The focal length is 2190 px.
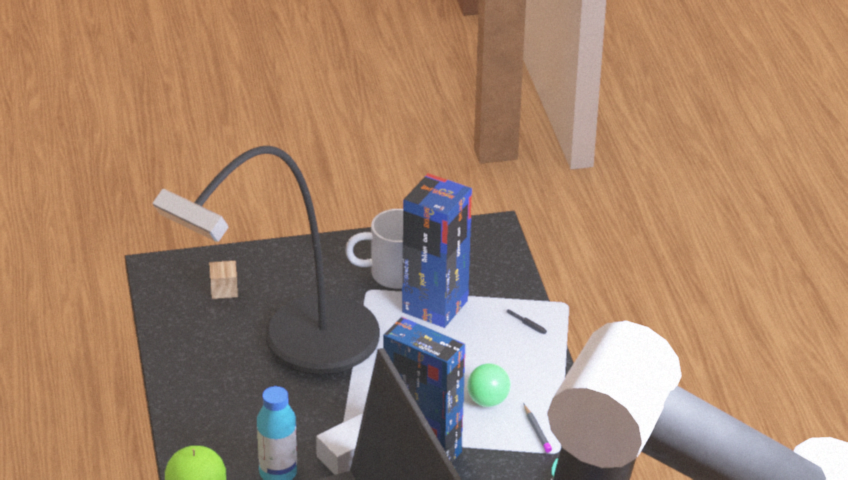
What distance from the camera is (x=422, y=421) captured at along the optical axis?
2531 mm

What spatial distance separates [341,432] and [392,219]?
406 mm

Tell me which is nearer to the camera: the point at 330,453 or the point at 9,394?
the point at 330,453

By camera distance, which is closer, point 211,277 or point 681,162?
point 211,277

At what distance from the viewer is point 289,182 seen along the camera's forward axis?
464.4 centimetres

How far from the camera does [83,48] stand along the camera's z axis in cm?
503.5

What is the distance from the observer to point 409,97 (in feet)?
16.07

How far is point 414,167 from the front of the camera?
469.2cm

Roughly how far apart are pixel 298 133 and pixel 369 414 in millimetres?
2174

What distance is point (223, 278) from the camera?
299.3 cm

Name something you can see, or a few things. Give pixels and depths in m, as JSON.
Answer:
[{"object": "pencil", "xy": [538, 430], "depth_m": 2.799}, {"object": "bottle", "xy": [276, 436], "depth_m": 2.682}]

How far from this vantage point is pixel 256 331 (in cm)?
295.9

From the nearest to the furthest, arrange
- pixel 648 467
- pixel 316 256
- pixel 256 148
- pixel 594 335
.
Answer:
pixel 594 335
pixel 256 148
pixel 316 256
pixel 648 467

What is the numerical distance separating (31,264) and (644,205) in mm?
1273

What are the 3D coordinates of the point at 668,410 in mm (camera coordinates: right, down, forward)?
(259, 181, 2322)

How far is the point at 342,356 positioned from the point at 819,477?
0.72m

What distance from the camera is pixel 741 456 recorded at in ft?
7.80

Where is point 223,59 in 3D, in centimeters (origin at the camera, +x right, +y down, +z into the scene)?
(-45.8, -41.3, 500.8)
